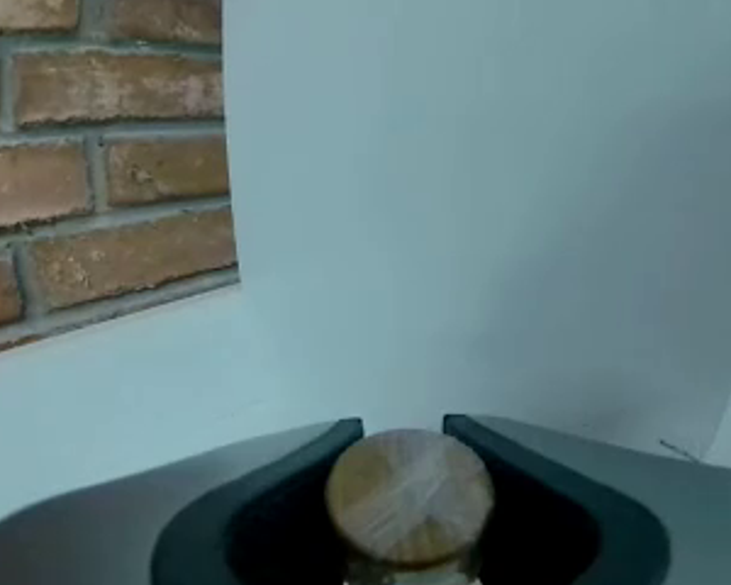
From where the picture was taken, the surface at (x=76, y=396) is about 162 millimeters away.
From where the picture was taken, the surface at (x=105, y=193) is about 213 millimeters away.
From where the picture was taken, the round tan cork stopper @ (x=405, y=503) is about 74 millimeters away.
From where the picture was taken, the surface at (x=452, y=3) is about 87 millimeters away.
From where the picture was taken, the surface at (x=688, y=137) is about 68 millimeters away.
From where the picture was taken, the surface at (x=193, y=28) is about 217 millimeters away.
